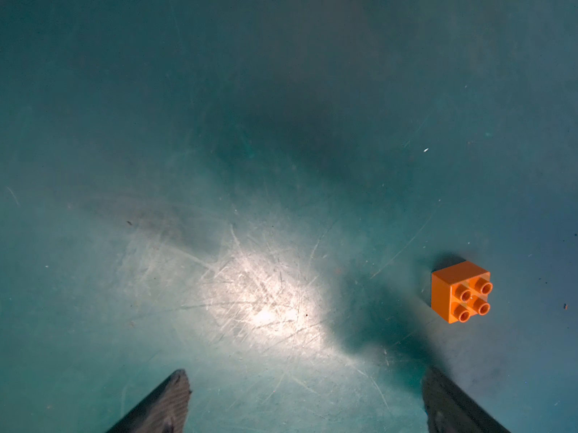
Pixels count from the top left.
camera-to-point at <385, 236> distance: 15.5cm.
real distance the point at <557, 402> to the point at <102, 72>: 49.6cm.
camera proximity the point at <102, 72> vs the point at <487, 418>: The point at <487, 418>.
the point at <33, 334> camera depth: 13.8cm.
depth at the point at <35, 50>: 10.7cm.
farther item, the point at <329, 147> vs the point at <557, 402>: The point at <557, 402>.
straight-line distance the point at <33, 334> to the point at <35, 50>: 13.1cm.
